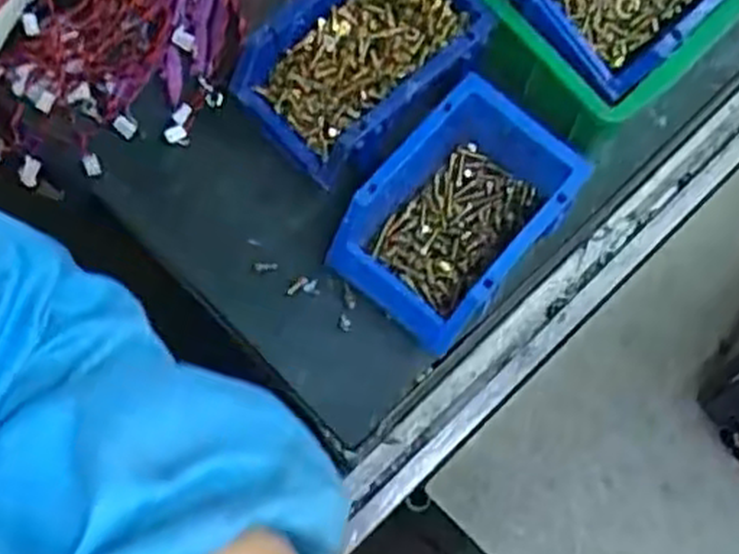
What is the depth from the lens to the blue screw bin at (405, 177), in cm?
57.6
